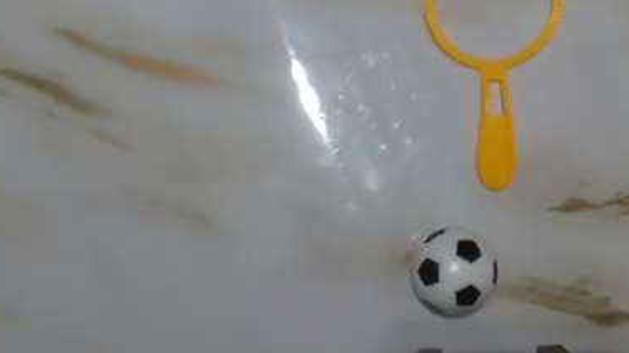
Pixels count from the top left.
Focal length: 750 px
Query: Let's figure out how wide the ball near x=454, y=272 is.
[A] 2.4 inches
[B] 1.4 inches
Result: [B] 1.4 inches
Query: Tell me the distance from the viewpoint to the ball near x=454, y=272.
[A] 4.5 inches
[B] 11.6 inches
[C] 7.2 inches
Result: [B] 11.6 inches
